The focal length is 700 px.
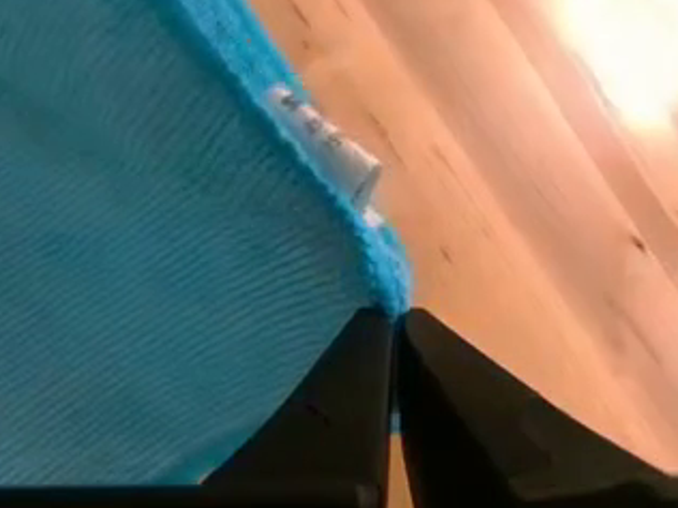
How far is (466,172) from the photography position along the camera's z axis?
0.724ft

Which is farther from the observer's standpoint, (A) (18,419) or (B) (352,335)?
(A) (18,419)

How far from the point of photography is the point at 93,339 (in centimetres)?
15.8

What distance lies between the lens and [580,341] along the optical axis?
0.23 m

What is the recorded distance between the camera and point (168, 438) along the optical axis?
159 millimetres

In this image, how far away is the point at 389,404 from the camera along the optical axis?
7.6 cm

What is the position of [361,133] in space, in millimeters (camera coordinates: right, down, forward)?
(7, -36, 206)

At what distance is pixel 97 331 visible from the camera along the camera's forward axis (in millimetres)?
158

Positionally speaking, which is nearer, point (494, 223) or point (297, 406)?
point (297, 406)

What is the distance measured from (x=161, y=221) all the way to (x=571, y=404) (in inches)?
5.77

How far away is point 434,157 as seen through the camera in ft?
0.71

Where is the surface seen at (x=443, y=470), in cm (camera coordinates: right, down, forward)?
(1.1, 2.4, 7.8)

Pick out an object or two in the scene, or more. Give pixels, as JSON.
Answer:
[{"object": "white label", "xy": [335, 148]}]

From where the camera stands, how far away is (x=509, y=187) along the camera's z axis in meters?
0.23

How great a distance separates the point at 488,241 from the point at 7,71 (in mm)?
144

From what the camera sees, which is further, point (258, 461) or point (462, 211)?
point (462, 211)
